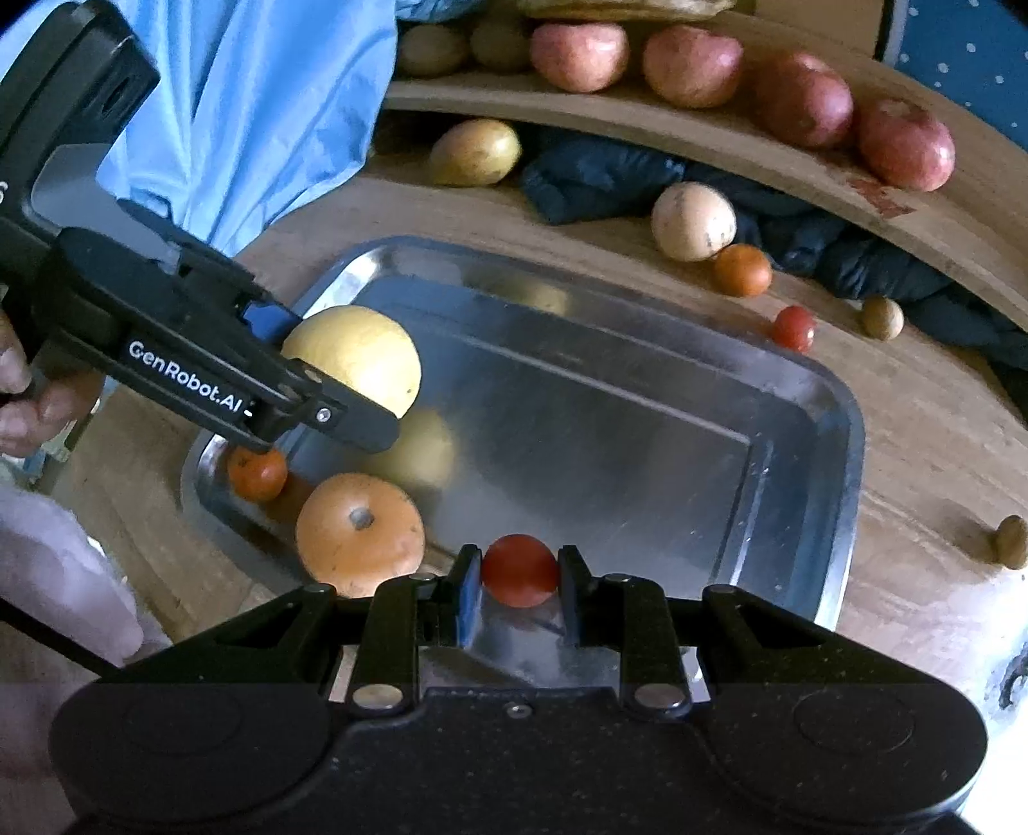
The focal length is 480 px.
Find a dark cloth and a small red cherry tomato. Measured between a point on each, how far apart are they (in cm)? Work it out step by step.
Dark cloth: at (598, 180), depth ~ 26.7 cm
Small red cherry tomato: at (519, 569), depth ~ 13.6 cm
Offset in the image plane ~ 20.7 cm
Depth offset = 26.7 - 13.6 = 13.1 cm
Straight-line distance = sqrt(offset in the image plane**2 + depth offset**2) = sqrt(20.7**2 + 13.1**2) = 24.5 cm
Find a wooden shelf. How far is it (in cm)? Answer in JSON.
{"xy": [707, 129], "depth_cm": 22.4}
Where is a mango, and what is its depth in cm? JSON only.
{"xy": [474, 153], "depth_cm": 27.8}
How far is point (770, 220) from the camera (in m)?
0.237
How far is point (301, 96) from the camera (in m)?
0.249
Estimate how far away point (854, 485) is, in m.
0.172
